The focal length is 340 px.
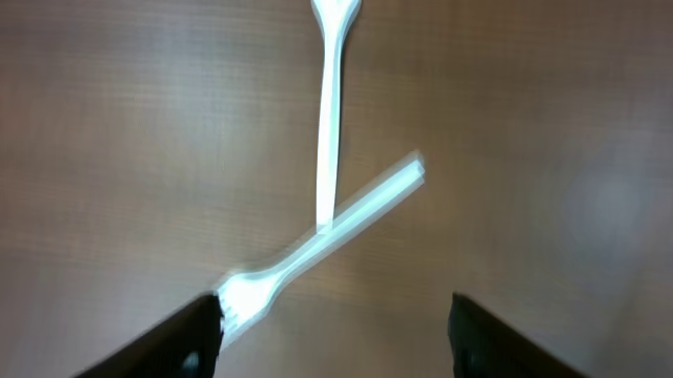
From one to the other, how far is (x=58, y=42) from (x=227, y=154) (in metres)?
0.108

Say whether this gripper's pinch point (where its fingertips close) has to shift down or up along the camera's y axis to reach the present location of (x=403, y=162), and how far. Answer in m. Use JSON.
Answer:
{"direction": "up", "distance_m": 0.049}

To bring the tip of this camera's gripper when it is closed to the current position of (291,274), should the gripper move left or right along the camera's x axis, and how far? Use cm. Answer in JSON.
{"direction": "left", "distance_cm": 2.6}

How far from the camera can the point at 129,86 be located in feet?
0.613

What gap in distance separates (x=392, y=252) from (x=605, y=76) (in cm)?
15.3

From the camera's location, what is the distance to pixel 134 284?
0.675 ft

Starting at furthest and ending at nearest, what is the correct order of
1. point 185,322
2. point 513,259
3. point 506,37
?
point 513,259 → point 506,37 → point 185,322

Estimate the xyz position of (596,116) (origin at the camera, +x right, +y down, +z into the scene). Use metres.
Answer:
(0.145, -0.041, 0.189)

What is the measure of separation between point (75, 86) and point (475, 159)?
227mm

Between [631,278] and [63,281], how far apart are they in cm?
34.5

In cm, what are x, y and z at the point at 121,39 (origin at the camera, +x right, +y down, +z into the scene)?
(-11.7, -8.2, 18.3)

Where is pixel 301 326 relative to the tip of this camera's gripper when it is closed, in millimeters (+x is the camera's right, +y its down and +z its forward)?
(-21, 50, 115)

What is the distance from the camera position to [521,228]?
0.200 metres

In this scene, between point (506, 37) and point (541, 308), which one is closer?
point (506, 37)

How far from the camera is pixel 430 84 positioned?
0.612 ft

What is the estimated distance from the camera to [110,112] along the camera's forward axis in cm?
18.9

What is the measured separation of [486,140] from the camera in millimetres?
191

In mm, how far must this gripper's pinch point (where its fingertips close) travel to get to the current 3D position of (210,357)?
34

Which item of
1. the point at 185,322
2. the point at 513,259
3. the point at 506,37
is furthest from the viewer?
the point at 513,259

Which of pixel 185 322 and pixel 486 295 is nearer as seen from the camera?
pixel 185 322

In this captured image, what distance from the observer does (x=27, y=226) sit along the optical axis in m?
0.200

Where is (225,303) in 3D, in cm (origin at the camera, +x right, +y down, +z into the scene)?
(-6.7, 6.9, 20.5)

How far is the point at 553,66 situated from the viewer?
7.27 inches

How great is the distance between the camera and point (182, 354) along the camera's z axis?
7.2cm

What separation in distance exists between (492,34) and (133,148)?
0.684ft

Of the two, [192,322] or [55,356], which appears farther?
[55,356]

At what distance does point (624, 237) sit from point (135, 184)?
11.37 inches
